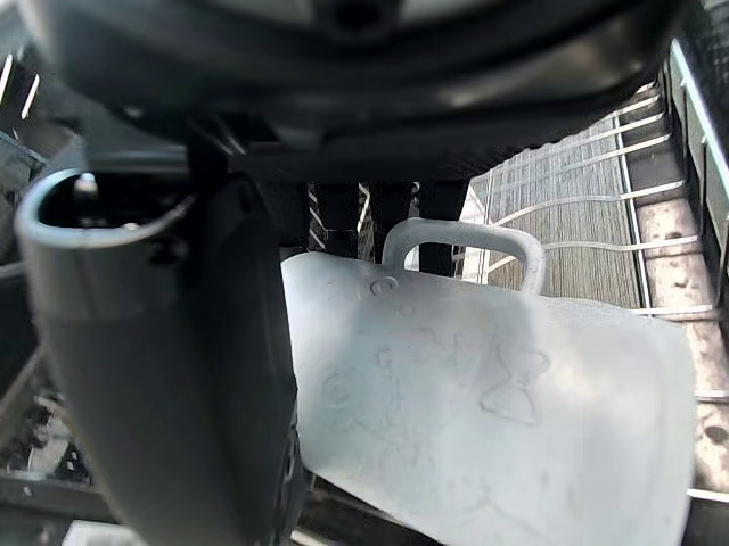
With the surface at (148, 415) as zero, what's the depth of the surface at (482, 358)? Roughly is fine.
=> The surface at (482, 358) is farther by 32 millimetres.
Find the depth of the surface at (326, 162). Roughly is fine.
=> Approximately 66 millimetres.
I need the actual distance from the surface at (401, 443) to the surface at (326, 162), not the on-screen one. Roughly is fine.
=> Somewhere around 59 millimetres.
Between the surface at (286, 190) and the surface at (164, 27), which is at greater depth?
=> I'd go with the surface at (286, 190).
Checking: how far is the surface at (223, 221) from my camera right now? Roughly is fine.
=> The surface at (223, 221) sits about 47 millimetres away.
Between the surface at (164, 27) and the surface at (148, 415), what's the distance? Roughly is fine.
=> Around 46 millimetres.
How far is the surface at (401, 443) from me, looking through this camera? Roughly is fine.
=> Roughly 71 millimetres from the viewpoint.
